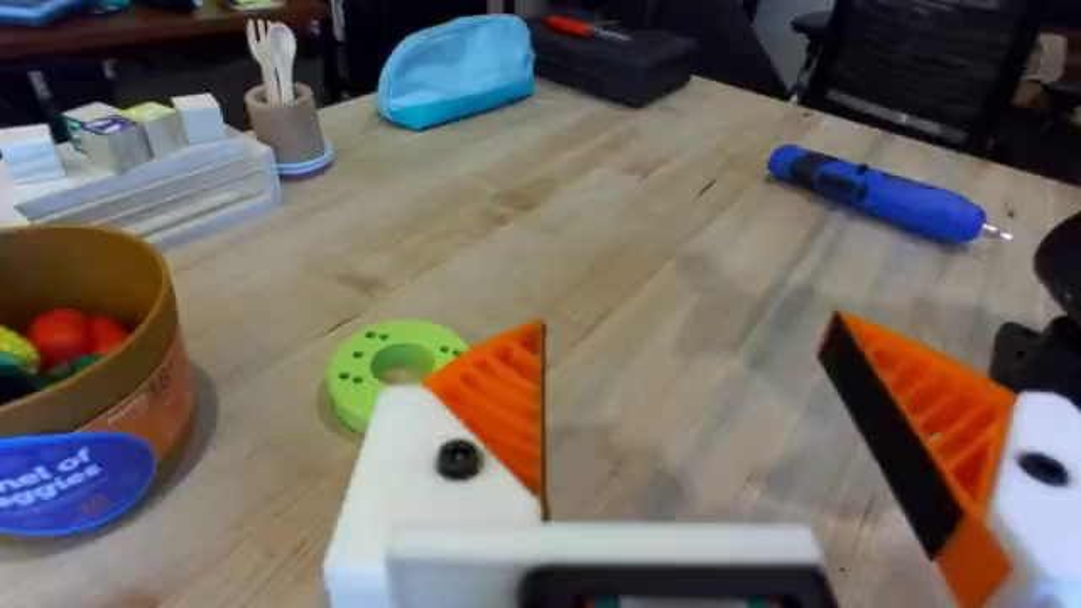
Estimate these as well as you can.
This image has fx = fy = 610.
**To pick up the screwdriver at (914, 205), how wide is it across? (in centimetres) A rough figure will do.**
Somewhere near 4 centimetres.

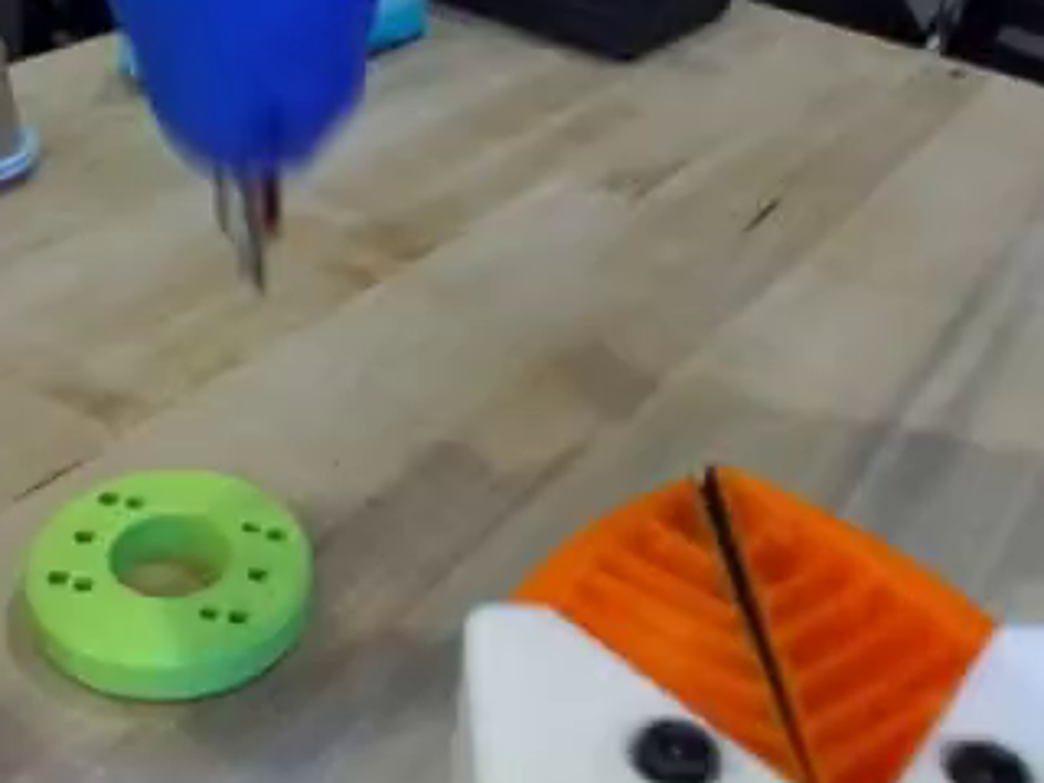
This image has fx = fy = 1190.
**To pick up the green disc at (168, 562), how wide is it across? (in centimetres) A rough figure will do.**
Somewhere near 9 centimetres.

